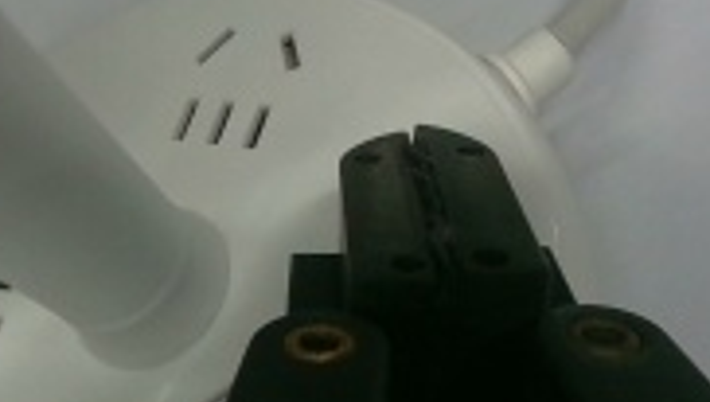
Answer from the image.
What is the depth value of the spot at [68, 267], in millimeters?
Roughly 97 mm.
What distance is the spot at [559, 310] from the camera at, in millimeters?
The camera is 78 mm from the spot at [559, 310].
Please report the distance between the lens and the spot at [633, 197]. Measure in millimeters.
140 mm.
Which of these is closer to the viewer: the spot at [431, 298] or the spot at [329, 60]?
The spot at [431, 298] is closer to the camera.
